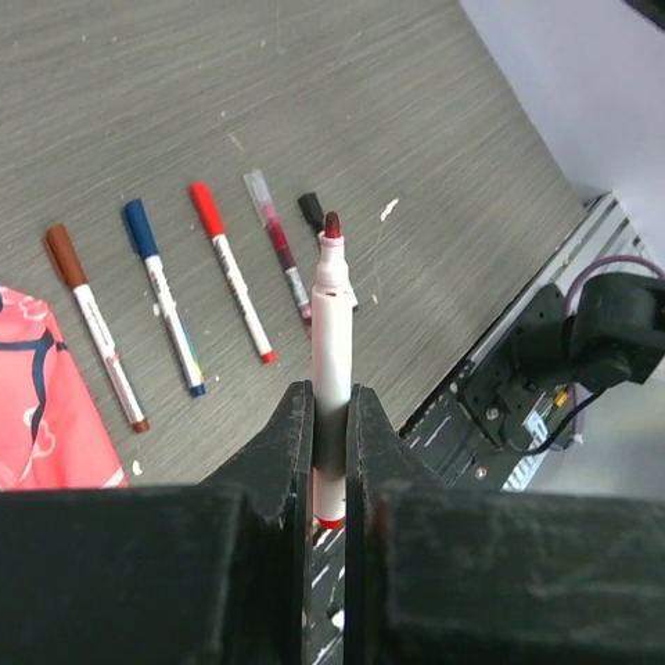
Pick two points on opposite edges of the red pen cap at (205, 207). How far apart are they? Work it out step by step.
True size ≈ 4.1 cm
Edge pixels: (196, 183), (217, 235)
Apparent size = √((217 − 196)² + (235 − 183)²) = 56 px
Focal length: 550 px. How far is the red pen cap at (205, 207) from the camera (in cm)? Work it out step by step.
Distance from the camera = focal length × true size ÷ apparent size = 550 × 4.1 ÷ 56 = 40.3 cm
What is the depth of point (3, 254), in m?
0.33
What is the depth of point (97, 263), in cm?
35.6
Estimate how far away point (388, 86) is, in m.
0.54
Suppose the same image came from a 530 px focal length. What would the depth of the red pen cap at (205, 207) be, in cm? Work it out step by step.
Distance from the camera = focal length × true size ÷ apparent size = 530 × 4.1 ÷ 56 = 38.8 cm
